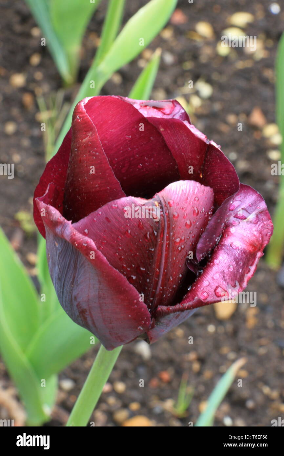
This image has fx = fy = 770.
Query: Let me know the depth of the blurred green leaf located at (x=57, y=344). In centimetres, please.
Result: Roughly 28.8 centimetres.
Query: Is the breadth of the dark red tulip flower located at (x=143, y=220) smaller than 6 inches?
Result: Yes.
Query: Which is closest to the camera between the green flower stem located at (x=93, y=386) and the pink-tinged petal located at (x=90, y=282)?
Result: The pink-tinged petal, by the look of it.
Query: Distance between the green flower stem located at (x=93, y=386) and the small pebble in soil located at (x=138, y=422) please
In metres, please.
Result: I get 0.180 metres.
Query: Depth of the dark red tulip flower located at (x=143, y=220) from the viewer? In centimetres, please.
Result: 18.5 centimetres or so.
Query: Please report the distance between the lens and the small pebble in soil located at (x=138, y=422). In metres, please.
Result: I'd estimate 0.386 metres.
